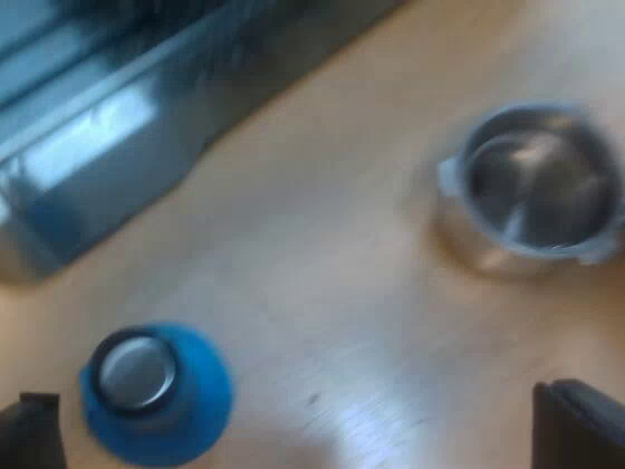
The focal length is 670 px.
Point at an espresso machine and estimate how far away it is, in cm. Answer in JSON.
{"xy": [78, 134], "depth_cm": 20.7}
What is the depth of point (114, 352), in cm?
17.4
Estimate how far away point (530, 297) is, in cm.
26.1
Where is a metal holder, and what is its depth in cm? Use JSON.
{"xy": [536, 190], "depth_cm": 25.9}
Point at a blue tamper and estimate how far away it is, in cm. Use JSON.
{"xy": [156, 391], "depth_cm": 17.2}
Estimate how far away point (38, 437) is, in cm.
10.8
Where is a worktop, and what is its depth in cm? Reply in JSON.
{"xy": [357, 324], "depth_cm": 25.2}
